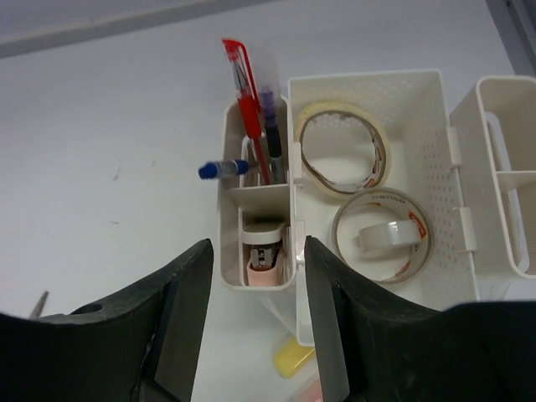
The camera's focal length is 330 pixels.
Centering the tool tip on the organiser @ x=477, y=197 calls for a sideways translation of 0.137m right.
The approach-axis offset between the TCP and the organiser @ x=477, y=197 is 0.055m.
The side of the gripper that the yellow marker @ x=293, y=356 is on is the right.
